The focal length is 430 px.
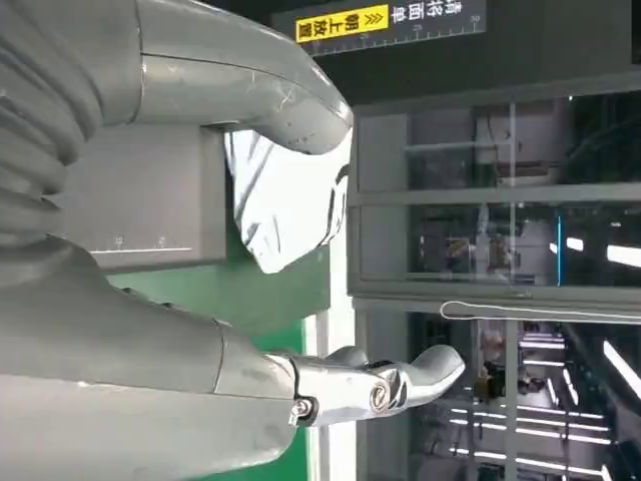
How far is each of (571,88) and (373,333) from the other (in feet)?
7.94

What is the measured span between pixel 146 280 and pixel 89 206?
0.12 metres

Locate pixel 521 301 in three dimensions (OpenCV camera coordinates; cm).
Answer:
(104.2, 31.5, 216.8)

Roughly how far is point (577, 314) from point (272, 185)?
6.544ft

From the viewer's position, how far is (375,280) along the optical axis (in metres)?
2.62

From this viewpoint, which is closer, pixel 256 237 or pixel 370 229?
pixel 256 237

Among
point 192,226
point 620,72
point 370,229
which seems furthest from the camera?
point 370,229

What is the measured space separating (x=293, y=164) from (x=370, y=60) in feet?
0.69

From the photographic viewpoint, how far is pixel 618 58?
0.30 m

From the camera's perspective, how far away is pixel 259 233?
0.55m

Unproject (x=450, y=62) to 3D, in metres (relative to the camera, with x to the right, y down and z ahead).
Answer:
(0.106, -0.145, 0.346)

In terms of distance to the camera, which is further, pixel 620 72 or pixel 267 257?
pixel 267 257

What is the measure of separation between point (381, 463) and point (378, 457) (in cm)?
4.3

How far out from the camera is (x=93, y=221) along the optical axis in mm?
358

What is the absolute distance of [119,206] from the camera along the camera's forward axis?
38.1cm

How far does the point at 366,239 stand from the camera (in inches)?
102.17

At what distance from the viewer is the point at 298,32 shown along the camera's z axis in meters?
0.41

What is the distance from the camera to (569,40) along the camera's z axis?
31.0 cm

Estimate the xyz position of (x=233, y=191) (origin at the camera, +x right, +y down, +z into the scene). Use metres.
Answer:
(-0.107, -0.061, 0.550)

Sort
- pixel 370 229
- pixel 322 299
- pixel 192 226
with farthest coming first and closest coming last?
1. pixel 370 229
2. pixel 322 299
3. pixel 192 226

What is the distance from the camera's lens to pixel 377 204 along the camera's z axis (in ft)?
8.40

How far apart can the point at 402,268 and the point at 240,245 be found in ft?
6.86
